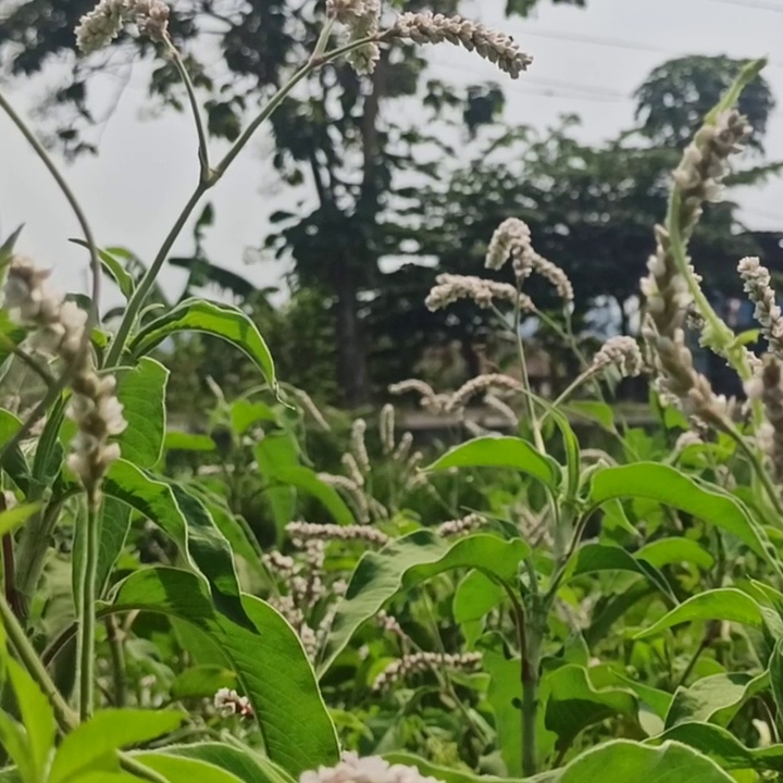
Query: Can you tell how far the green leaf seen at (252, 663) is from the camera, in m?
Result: 0.457 m
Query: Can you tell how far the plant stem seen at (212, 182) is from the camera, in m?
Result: 0.487 m
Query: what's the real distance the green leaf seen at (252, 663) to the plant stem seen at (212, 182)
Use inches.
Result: 6.3 in
